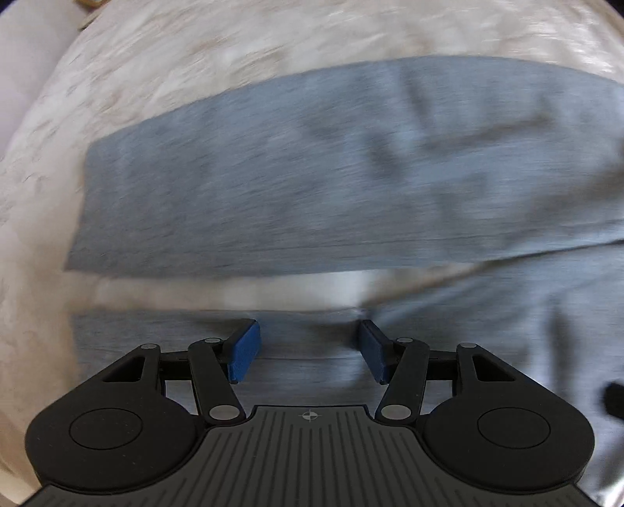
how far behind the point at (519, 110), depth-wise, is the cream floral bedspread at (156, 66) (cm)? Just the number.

7.7

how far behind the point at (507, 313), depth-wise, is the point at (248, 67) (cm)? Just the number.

7.8

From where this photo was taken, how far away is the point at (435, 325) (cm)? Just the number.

13.6

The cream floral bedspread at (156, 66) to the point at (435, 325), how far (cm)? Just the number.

36.1

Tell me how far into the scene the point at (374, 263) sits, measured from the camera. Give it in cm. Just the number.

14.7

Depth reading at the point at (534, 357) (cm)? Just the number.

12.1

